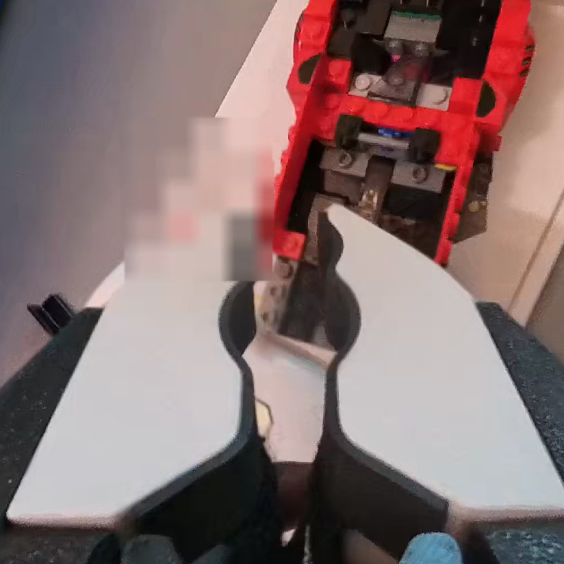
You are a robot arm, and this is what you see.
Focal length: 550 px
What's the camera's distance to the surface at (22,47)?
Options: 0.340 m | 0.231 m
0.231 m
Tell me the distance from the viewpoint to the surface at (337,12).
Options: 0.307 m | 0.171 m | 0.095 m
0.171 m
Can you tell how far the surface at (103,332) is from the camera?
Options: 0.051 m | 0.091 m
0.091 m
